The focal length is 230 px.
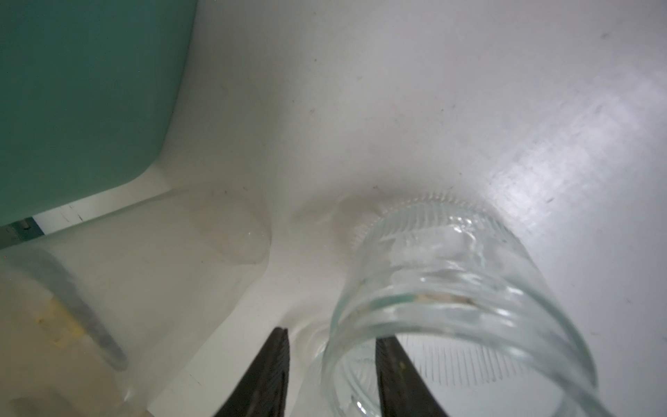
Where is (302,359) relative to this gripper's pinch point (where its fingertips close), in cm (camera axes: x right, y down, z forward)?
(-2.5, 6.6, 9.5)

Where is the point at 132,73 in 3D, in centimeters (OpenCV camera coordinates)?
(-9.3, -5.9, 10.8)

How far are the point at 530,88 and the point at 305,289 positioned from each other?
15.1 centimetres

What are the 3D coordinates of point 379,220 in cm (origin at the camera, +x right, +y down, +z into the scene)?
(2.5, 0.6, 12.4)

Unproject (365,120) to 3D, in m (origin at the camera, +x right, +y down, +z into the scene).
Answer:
(0.015, -0.038, 0.107)

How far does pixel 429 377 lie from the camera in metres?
0.146

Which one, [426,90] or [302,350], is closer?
[426,90]

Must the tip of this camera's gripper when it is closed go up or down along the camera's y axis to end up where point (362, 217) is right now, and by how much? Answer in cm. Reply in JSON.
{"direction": "up", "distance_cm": 4.6}

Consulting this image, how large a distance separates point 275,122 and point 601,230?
0.151 m

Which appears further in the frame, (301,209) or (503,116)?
(301,209)

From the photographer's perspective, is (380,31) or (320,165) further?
(320,165)

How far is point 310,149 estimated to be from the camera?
4.79 inches

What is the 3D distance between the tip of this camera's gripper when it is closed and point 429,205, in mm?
71

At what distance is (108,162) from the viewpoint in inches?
5.13

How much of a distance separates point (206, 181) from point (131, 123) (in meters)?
0.047

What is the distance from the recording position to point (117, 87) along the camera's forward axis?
0.106 metres

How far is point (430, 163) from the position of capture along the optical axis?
105mm

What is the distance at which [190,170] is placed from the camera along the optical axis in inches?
6.10

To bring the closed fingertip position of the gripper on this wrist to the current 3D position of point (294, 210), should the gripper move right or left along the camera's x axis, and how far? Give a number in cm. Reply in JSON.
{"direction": "left", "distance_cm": 2.3}

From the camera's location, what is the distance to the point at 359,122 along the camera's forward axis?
0.356ft

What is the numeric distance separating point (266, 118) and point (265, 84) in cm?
1.5

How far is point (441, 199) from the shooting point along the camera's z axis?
0.109 m

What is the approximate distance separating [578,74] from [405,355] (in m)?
0.107

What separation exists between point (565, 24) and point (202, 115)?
0.165 metres

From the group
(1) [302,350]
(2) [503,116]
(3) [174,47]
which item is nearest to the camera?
(2) [503,116]

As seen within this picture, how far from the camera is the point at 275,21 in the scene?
0.104m

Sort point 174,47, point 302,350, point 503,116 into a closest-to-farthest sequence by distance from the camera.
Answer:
point 503,116
point 174,47
point 302,350
